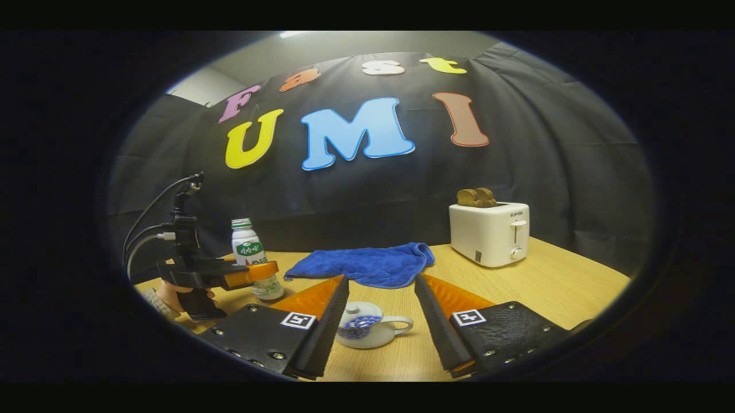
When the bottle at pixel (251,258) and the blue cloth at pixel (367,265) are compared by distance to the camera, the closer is the bottle.
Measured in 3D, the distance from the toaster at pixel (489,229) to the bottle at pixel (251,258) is 428 millimeters.
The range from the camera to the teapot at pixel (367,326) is 168 millimeters.
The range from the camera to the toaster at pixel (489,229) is 295 millimeters.
